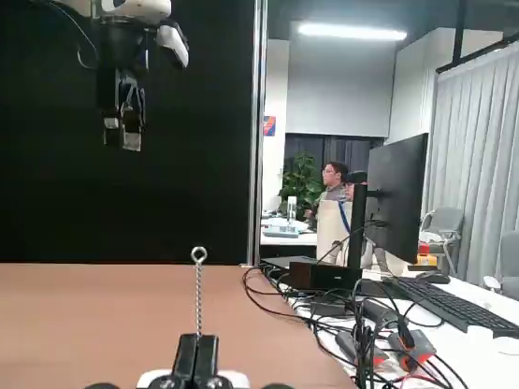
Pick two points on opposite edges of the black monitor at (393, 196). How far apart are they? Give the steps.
Physical span ~ 30.9 cm
Edges: (389, 251), (399, 141)
Apparent span = sqrt((399 - 389)**2 + (251 - 141)**2) = 110 px
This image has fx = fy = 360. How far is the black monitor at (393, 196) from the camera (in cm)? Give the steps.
Depth = focal length * physical span / apparent span = 360 * 30.9 / 110 = 101.1 cm
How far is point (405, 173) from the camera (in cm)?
94.6
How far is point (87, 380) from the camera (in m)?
0.567
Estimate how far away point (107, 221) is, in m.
1.318
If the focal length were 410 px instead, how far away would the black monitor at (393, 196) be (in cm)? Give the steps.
Depth = focal length * physical span / apparent span = 410 * 30.9 / 110 = 115.2 cm
